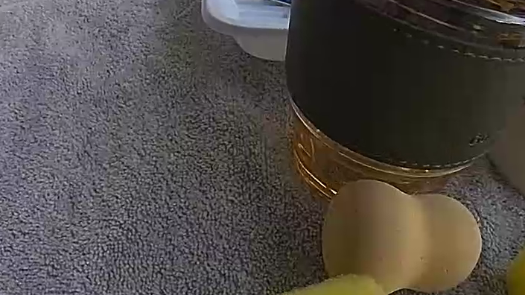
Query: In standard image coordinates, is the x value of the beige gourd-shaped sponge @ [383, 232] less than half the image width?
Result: no
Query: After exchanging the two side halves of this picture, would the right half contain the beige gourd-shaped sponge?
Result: no
